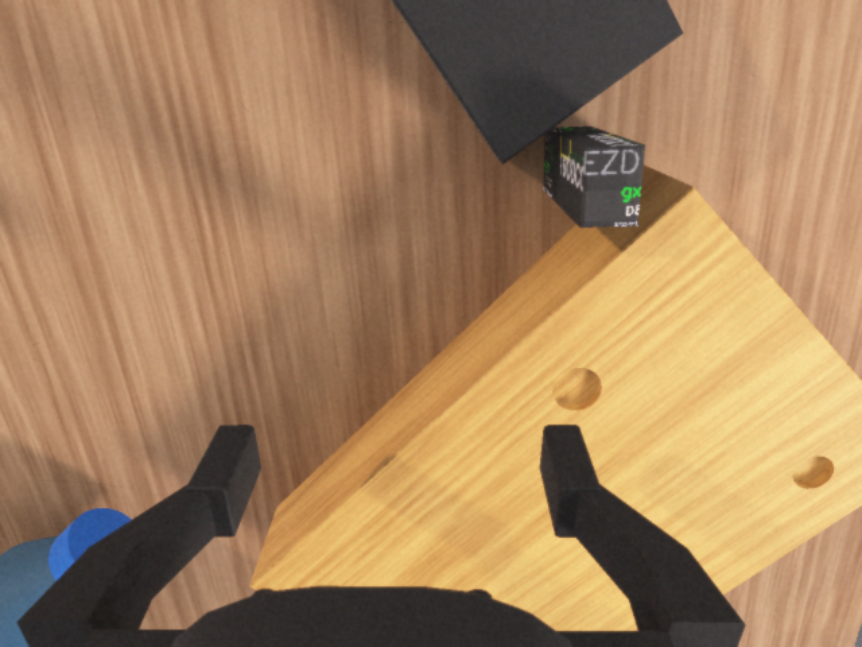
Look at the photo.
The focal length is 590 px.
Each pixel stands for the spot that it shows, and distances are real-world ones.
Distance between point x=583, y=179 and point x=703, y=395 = 8.3 centimeters
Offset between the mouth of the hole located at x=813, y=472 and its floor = 0.4 centimeters
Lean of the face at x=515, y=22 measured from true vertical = 90°
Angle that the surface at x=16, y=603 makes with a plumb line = 50°
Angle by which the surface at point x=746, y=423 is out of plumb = 90°
